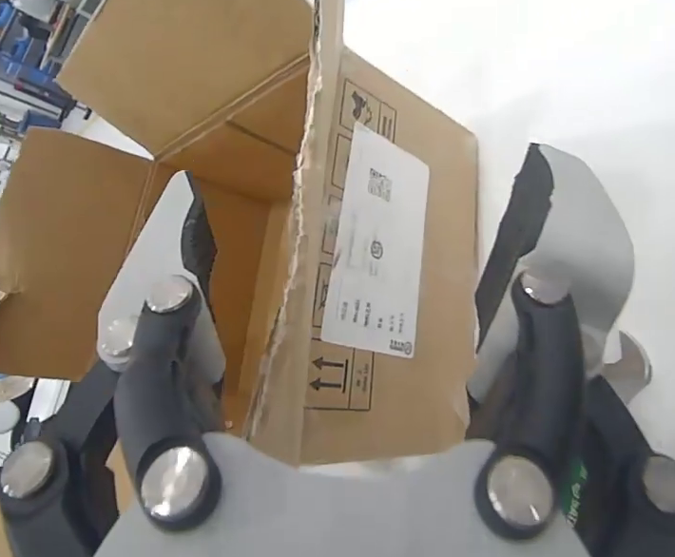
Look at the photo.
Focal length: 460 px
**Question:** At what distance from the camera does the spot at (433,357) appear?
**Answer:** 0.281 m.

**Question:** Which one's nearer, the spot at (460,460) or the spot at (95,163)?
**Answer:** The spot at (460,460).

**Question:** How much farther from the camera is the spot at (481,158) than the spot at (146,440)?
**Answer:** 0.290 m.

**Question:** Estimate the distance that separates the spot at (111,406) and the spot at (460,460).
**Answer:** 0.063 m.

**Question:** How far into the scene is the spot at (111,406), counting from the camera?
**Answer:** 0.091 m.

